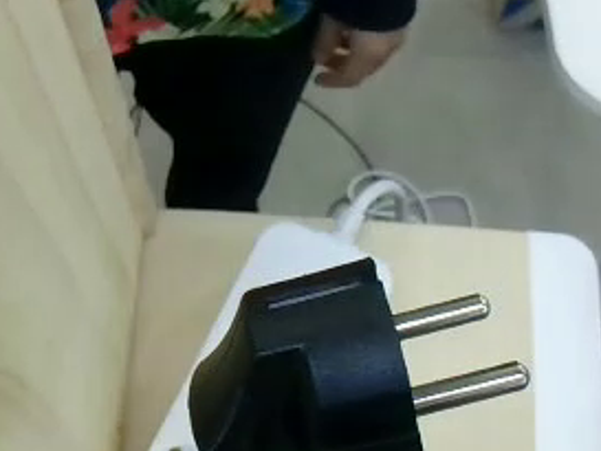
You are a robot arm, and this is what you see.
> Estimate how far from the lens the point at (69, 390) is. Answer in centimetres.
27.8 centimetres
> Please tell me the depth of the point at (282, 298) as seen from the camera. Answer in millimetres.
117 millimetres
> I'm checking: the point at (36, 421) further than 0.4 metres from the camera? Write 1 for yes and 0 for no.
0
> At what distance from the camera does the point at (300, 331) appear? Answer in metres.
0.113 metres
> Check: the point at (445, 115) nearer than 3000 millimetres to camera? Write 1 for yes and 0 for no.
1
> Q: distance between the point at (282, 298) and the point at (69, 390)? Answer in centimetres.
18.7 centimetres
